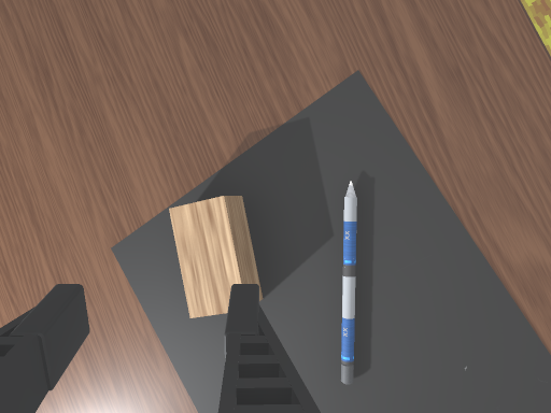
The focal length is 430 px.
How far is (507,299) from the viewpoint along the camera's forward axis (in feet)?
0.870

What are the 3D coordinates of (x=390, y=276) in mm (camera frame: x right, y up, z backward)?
(77, -47, -286)

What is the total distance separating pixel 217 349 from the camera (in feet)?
1.068

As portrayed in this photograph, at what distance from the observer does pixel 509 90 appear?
0.862 ft

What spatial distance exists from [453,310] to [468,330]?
0.60 inches

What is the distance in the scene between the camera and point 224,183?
321 millimetres

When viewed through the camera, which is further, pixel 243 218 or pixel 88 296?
pixel 88 296

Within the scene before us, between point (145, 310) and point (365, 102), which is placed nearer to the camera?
point (365, 102)

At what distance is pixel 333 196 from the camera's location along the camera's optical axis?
0.973ft

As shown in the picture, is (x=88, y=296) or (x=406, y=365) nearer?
(x=406, y=365)

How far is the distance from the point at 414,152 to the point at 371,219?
5.3 cm

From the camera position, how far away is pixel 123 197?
0.349 meters

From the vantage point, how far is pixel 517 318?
0.264 metres

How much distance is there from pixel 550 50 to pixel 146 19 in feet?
3.175

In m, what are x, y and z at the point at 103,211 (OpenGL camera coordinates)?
(-0.143, -0.004, -0.355)

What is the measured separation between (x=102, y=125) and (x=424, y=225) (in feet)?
0.865

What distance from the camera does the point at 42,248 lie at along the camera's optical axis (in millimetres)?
375
